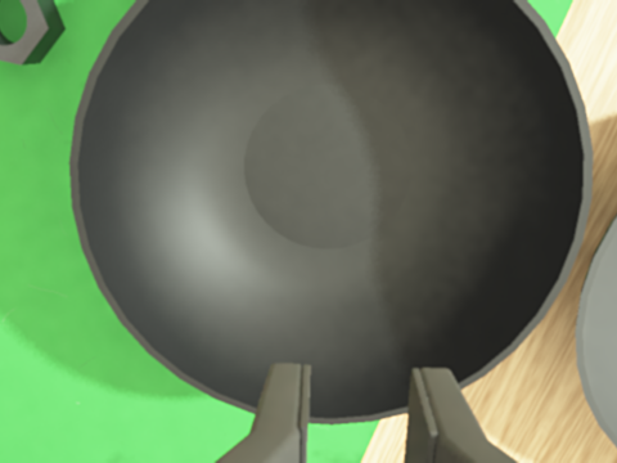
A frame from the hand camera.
Looking through the camera, the bowl @ [330, 190] is about twenty-six centimetres away.
Measured in 3D, the distance from the spot at pixel [477, 398] to the bowl @ [330, 190] is thirteen centimetres.
From the camera, the spot at pixel [477, 398] is more distant than the spot at pixel [501, 333] by seven centimetres.
